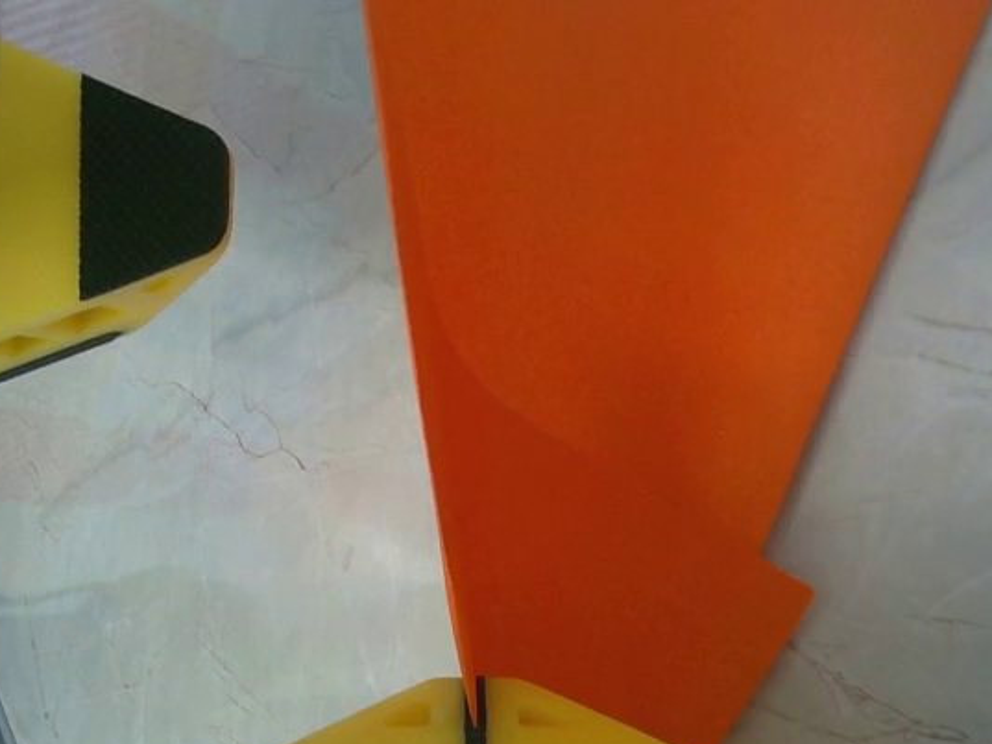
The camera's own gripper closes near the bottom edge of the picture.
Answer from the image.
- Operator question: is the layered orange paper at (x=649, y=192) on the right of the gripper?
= yes
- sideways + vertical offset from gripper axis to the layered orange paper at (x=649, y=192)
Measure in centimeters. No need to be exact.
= 3 right, then 6 up
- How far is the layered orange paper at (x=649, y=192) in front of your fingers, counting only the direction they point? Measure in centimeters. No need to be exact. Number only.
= 5
